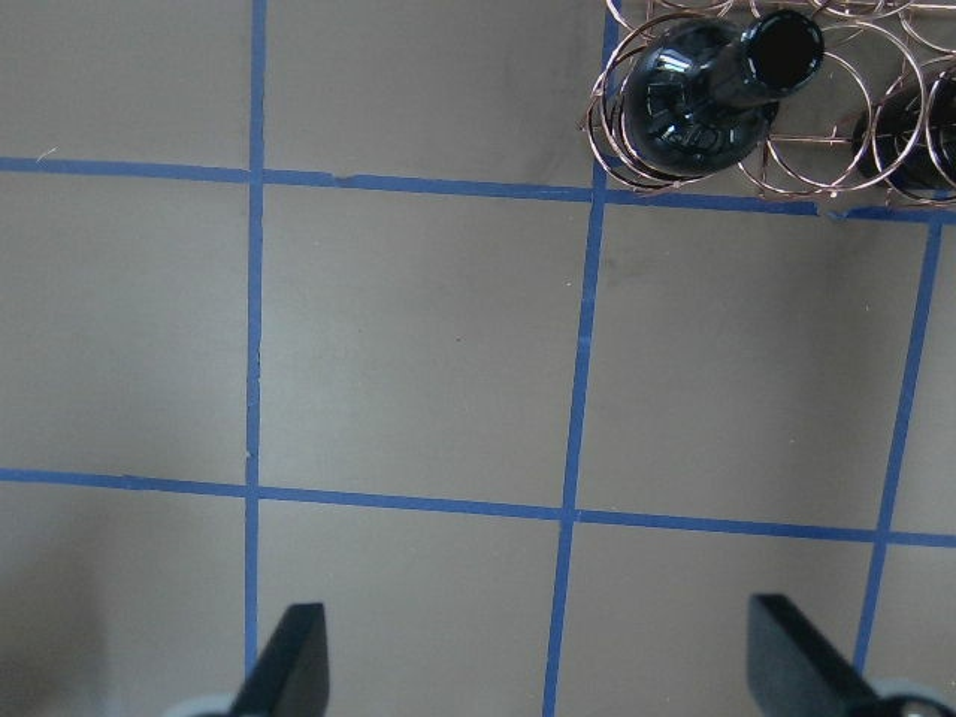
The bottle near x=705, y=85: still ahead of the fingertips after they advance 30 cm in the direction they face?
no
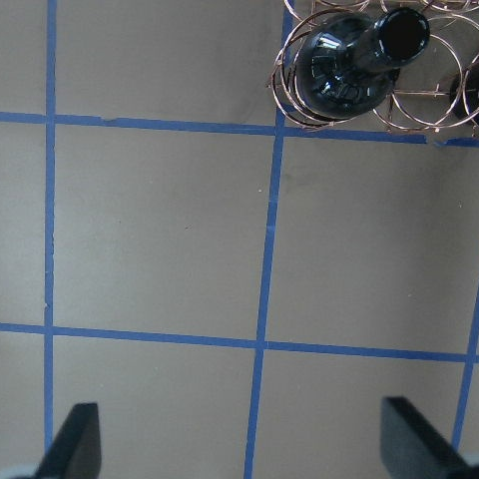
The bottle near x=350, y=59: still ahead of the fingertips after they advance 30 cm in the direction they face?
no
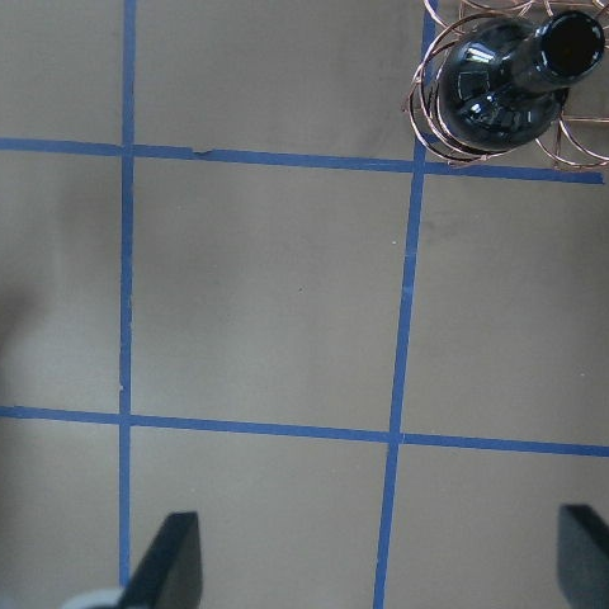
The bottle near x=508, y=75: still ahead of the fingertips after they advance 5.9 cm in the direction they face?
yes
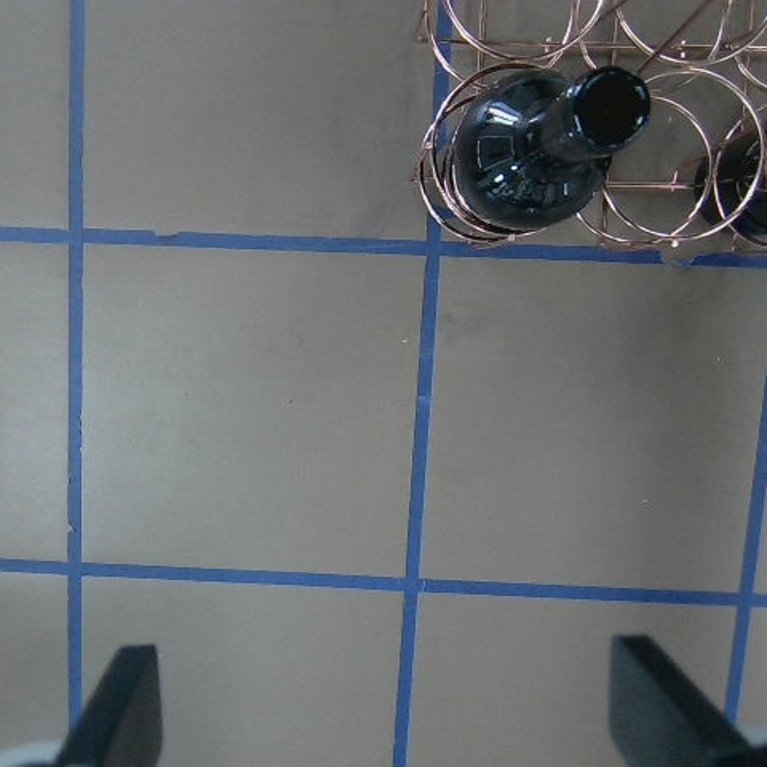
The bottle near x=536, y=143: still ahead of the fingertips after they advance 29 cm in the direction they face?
no
